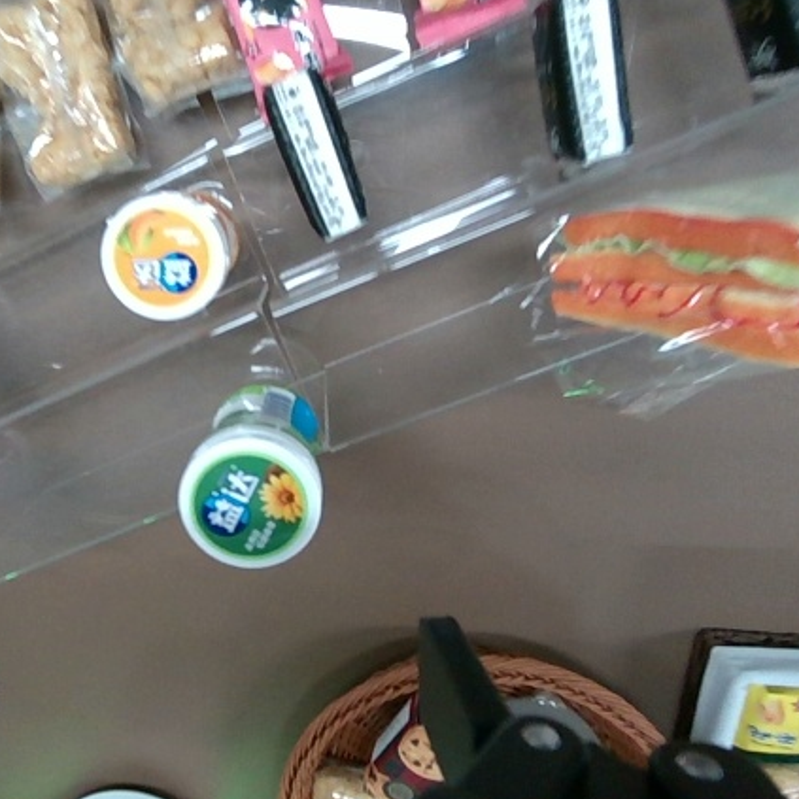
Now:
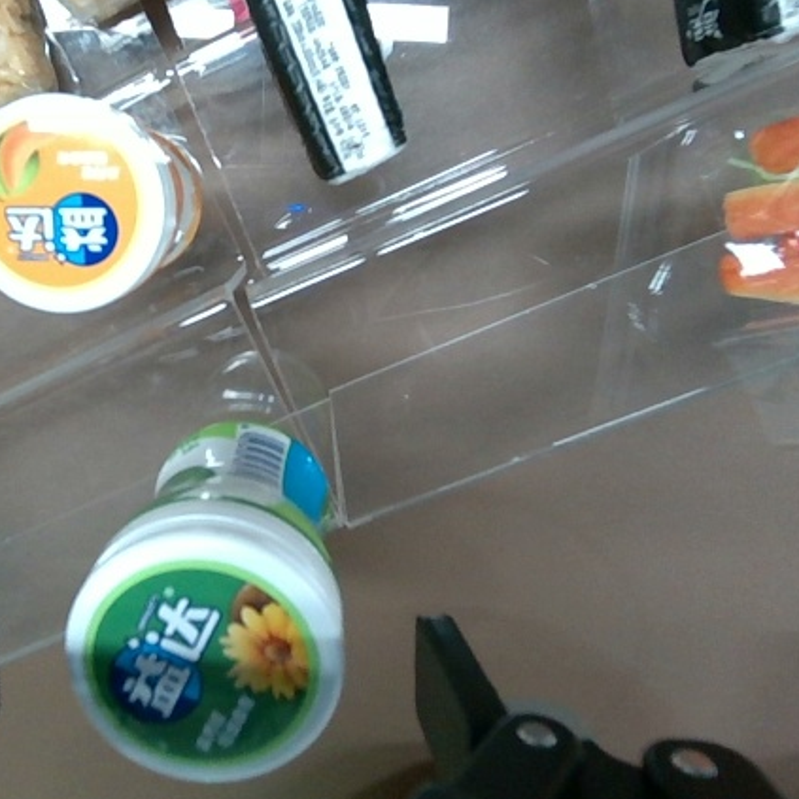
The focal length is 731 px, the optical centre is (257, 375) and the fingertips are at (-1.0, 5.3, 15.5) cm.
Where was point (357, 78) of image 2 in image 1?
[338, 181]
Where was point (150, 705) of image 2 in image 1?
[222, 526]
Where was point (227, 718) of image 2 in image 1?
[261, 533]
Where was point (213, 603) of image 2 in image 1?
[255, 473]
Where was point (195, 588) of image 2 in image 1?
[246, 465]
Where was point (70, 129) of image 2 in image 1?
[170, 216]
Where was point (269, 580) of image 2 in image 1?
[283, 461]
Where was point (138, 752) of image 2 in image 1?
[216, 551]
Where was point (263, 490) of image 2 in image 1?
[279, 421]
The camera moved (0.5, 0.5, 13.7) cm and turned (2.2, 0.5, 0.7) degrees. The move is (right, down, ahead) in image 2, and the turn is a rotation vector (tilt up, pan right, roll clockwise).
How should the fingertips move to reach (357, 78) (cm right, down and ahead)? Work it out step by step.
In image 1: (338, 181)
Lens distortion: small
Corrected for the turn = (338, 181) rotated by (-2.2, -0.5, -0.7) degrees = (329, 210)
Disparity in y = 210 - 78 = 132 px
Pixels from centre = 210 - 375 = -165 px
Depth = (focal length · move down - pixels from centre · move ahead) / disparity = (731 · 0.5 - (-165) · 13.7) / 132 = (365.5 - (-2260.5)) / 132 = 2626 / 132 = 19.9 cm
Right of the camera = (x - centre x) · depth / focal length = (357 - 257) · 19.9 / 731 = 2.7 cm
Down from the camera = (y - centre y) · depth / focal length = (78 - 375) · 19.9 / 731 = -8.1 cm
From the fingertips = (right, down, depth) - fingertips = (2.7, -8.1, 19.9) - (-1.0, 5.3, 15.5) = (3.7, -13.4, 4.4) cm
If I closed now, would that point be between the fingertips? no
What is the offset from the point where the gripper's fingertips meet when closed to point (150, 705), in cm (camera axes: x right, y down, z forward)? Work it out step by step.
In image 1: (222, 526)
Lens distortion: small
Corrected for the turn = (222, 526) rotated by (-2.2, -0.5, -0.7) degrees = (217, 556)
Disparity in y = 556 - 705 = -149 px
Pixels from centre = 556 - 375 = 181 px
Depth = (focal length · move down - pixels from centre · move ahead) / disparity = (731 · 0.5 - 181 · 13.7) / (-149) = (365.5 - 2479.7) / (-149) = -2114.2 / (-149) = 14.2 cm
Right of the camera = (x - centre x) · depth / focal length = (150 - 257) · 14.2 / 731 = -2.1 cm
Down from the camera = (y - centre y) · depth / focal length = (705 - 375) · 14.2 / 731 = 6.4 cm
From the fingertips = (right, down, depth) - fingertips = (-2.1, 6.4, 14.2) - (-1.0, 5.3, 15.5) = (-1.1, 1.1, -1.3) cm
If I closed now, would that point be between the fingertips? yes
